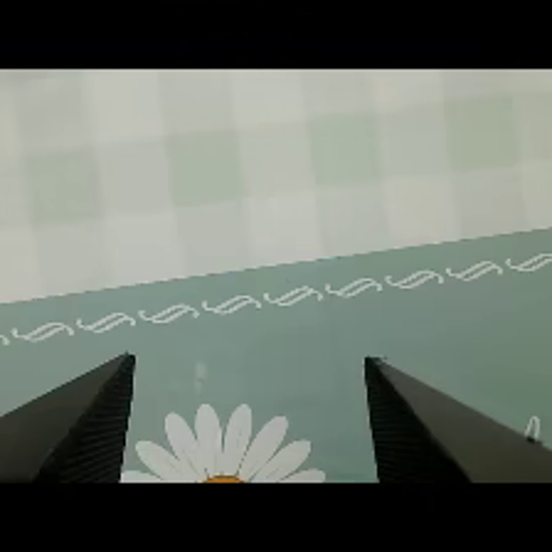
How do the point at [23, 341] and the point at [523, 466] compare, which is closer to the camera?
point at [523, 466]

Please tell me the depth of the point at [353, 166] as seen from the camera. Measure in centimeters. Leave out the unit.
33.2

Need depth of the point at [33, 294] from the camera. Measure in centimeters. Leave out the unit.
32.5

Given 50 centimetres, is the point at [259, 220] nearer the camera than that? Return a boolean.
true

does the point at [437, 338] sit further than 15 centimetres away from the lens
Return a boolean.
true

Any idea how far the point at [23, 341] is from the point at [459, 292] in centimeters? Leave out the unit.
24.6

Checking: how far is the point at [437, 338] from the point at [353, 166] in centimeters? Leave out the unit.
10.9

